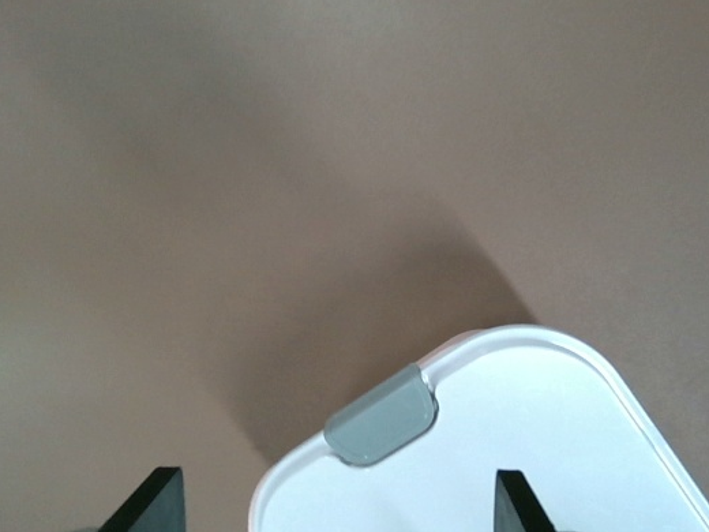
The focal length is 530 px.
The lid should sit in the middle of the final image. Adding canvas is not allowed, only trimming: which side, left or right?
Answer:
left
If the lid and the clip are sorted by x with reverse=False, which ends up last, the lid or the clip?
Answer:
the lid
